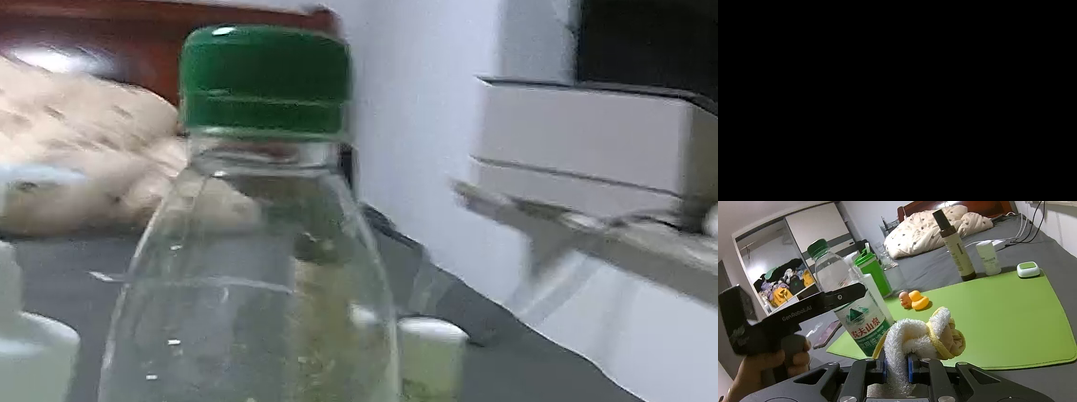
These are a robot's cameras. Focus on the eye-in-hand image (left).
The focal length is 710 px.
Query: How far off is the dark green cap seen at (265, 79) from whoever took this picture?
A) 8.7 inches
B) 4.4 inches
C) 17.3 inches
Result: B
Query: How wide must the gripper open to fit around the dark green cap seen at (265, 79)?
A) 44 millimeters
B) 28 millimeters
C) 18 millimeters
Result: C
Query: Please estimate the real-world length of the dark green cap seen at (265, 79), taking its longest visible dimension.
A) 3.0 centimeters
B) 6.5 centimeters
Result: A
